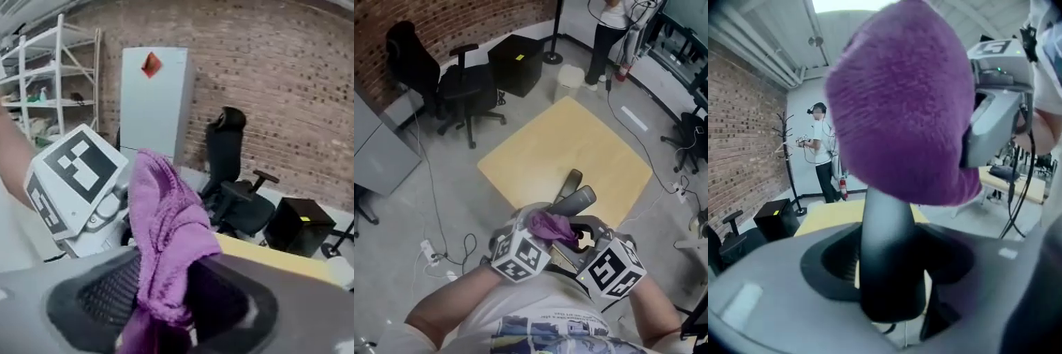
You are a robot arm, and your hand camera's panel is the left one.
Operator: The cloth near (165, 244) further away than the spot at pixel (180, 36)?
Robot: no
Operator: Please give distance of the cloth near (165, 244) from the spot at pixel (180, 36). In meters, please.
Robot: 1.999
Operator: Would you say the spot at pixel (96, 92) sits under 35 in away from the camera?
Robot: no
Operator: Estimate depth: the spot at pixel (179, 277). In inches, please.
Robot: 3.2
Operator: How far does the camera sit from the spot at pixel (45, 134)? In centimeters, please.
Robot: 200.2
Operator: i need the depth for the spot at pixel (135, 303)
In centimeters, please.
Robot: 8.0
